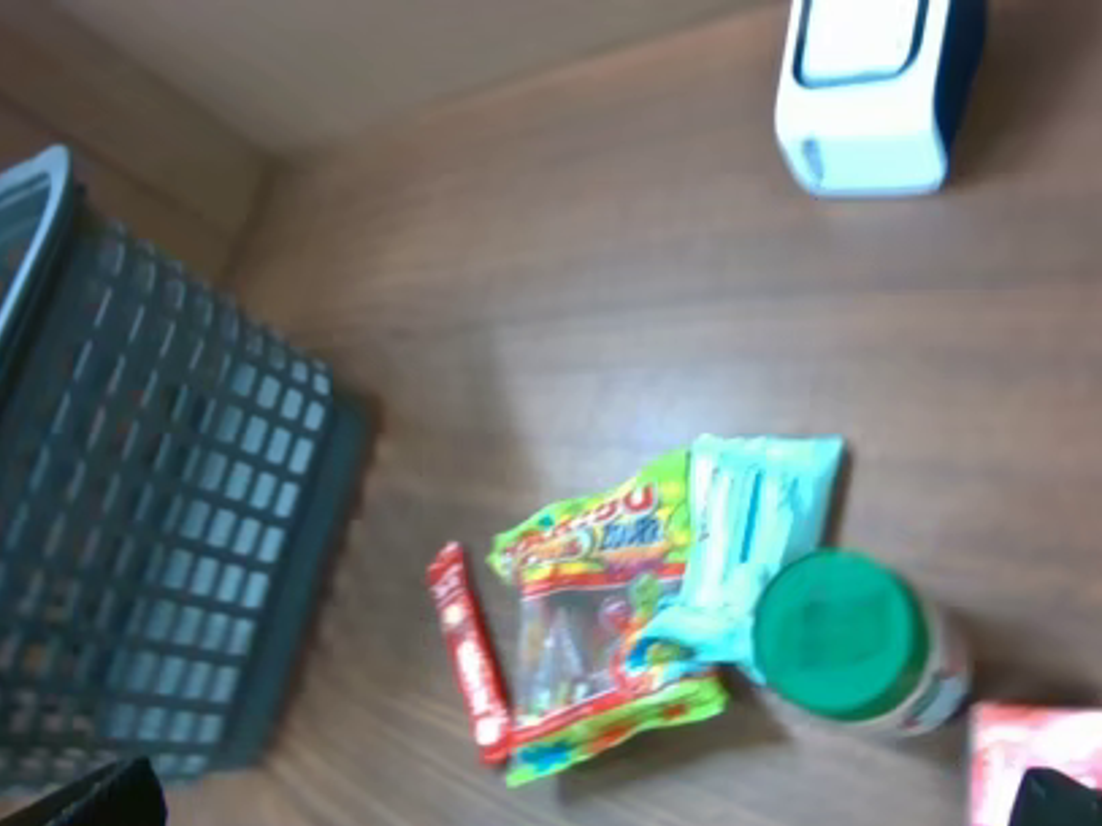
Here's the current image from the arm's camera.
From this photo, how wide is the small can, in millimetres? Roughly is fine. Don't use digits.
Sixty millimetres
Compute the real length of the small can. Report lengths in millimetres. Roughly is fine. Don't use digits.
Ninety-eight millimetres
